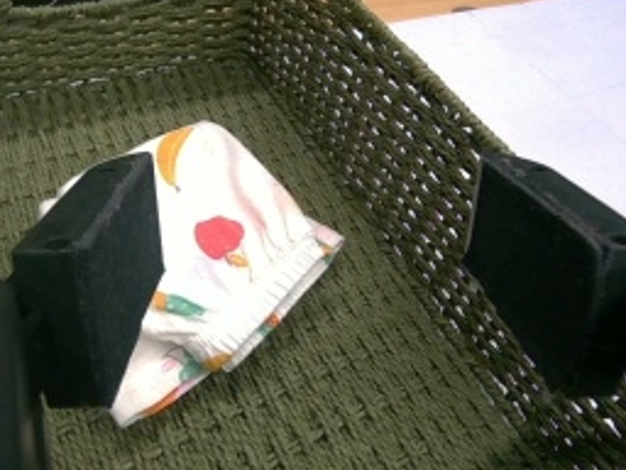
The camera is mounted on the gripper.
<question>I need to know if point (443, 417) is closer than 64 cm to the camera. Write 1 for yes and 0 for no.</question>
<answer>1</answer>
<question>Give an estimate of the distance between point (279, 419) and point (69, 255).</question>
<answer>20.1 cm</answer>
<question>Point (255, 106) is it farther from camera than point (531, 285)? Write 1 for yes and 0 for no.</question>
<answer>1</answer>
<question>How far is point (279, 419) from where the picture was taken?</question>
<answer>25.5 cm</answer>
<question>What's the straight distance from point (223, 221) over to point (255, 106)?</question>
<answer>13.1 cm</answer>
